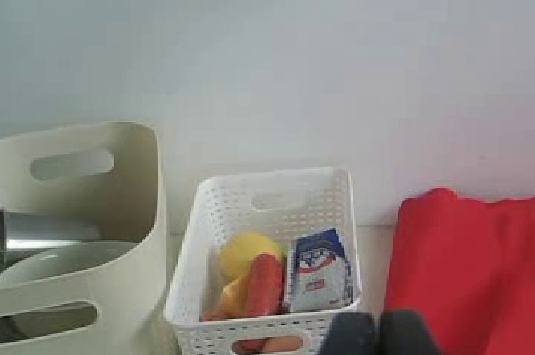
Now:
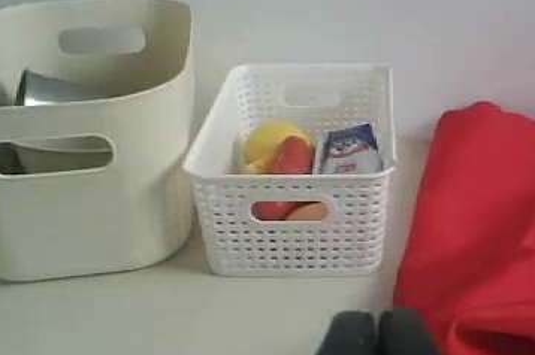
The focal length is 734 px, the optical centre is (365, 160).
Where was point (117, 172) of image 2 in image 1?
[104, 329]
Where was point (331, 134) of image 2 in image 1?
[299, 243]
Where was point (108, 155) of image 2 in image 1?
[93, 313]
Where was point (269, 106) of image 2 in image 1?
[239, 212]
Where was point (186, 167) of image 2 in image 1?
[167, 316]
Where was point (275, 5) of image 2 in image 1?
[237, 118]
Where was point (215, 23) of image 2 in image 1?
[181, 137]
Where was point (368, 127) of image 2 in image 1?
[333, 232]
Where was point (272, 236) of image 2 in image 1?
out of view
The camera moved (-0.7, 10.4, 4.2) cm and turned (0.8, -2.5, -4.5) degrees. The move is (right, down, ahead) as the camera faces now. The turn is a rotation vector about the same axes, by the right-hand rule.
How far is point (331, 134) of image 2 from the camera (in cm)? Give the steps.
Match in image 1: (299, 243)
Lens distortion: small
Corrected for the turn = (299, 243) rotated by (-0.8, 2.5, 4.5) degrees = (324, 249)
Shift in y = 249 - 134 = 115 px
Pixels from centre = 249 - 160 = 89 px
Depth = (focal length * move down - pixels from centre * move ahead) / shift = (734 * 10.4 - 89 * 4.2) / 115 = (7633.6 - 373.8) / 115 = 7259.8 / 115 = 63.1 cm
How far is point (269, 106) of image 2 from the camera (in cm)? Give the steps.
Match in image 1: (239, 212)
Lens distortion: small
Corrected for the turn = (239, 212) rotated by (-0.8, 2.5, 4.5) degrees = (268, 213)
Shift in y = 213 - 106 = 107 px
Pixels from centre = 213 - 160 = 53 px
Depth = (focal length * move down - pixels from centre * move ahead) / shift = (734 * 10.4 - 53 * 4.2) / 107 = (7633.6 - 222.6) / 107 = 7411 / 107 = 69.3 cm
